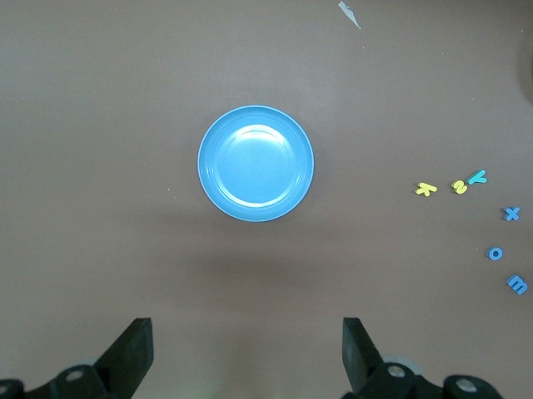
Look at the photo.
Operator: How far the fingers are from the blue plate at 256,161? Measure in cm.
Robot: approximately 42.3 cm
